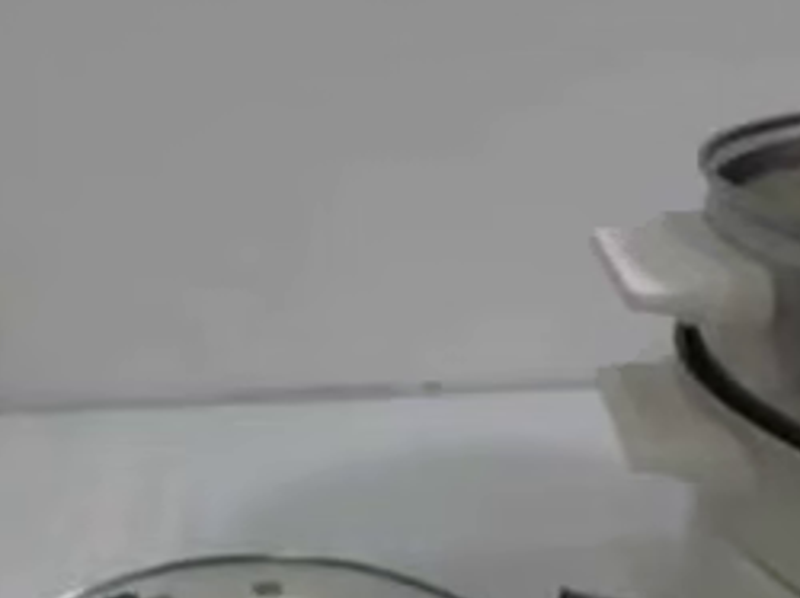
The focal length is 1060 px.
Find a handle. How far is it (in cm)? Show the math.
Location: (683, 276)
Edges: (606, 268), (760, 268)
Span in pixels = 760 - 606 = 154 px
Actual span ≈ 5.0 cm
Depth = focal length · actual span / span in pixels = 1060 · 5.0 / 154 = 34.4 cm
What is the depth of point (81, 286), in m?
0.732
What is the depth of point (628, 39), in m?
0.661
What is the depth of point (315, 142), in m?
0.692
